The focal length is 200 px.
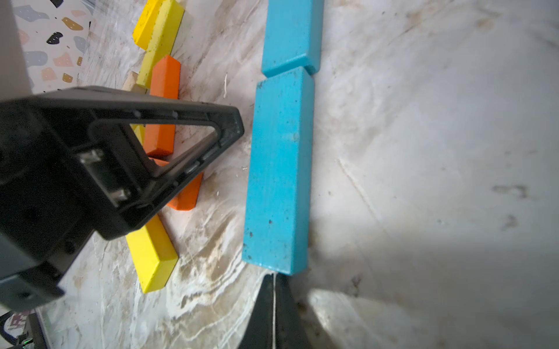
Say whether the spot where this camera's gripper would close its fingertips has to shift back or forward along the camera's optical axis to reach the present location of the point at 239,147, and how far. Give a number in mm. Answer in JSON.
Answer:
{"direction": "forward", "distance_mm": 35}

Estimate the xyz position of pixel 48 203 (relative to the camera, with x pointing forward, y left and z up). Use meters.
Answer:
(0.080, 0.093, -0.011)

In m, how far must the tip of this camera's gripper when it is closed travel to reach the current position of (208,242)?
0.059

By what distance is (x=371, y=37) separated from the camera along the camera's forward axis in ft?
0.302

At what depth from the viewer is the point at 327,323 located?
8.3cm

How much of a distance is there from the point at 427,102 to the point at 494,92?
1.8 centimetres

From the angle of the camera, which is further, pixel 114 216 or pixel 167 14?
pixel 167 14

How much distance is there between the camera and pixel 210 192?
139 mm

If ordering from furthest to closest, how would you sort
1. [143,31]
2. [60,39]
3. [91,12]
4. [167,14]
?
[91,12] → [60,39] → [143,31] → [167,14]

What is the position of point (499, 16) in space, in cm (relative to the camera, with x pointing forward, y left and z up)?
(6.8, -7.8, 5.1)

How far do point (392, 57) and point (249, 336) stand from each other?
0.114 m

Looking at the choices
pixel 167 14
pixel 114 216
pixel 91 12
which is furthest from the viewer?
pixel 91 12

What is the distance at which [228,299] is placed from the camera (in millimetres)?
115

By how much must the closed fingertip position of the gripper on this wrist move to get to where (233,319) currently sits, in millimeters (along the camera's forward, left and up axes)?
(15, 24, -26)

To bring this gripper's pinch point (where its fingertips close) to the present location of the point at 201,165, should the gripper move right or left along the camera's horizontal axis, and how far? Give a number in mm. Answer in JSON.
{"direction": "left", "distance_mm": 42}

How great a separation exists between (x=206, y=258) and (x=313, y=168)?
3.60 inches

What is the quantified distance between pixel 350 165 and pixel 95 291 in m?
0.308

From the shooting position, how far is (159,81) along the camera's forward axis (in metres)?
0.184

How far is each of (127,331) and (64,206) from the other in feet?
0.498

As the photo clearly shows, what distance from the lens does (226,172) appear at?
0.133 m

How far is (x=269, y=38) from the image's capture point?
109mm

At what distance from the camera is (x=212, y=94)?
6.19 inches

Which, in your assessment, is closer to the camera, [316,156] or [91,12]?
[316,156]

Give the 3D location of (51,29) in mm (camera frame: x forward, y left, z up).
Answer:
(521, 600, 359)

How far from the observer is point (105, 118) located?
8.0 cm

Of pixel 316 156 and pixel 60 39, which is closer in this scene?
pixel 316 156
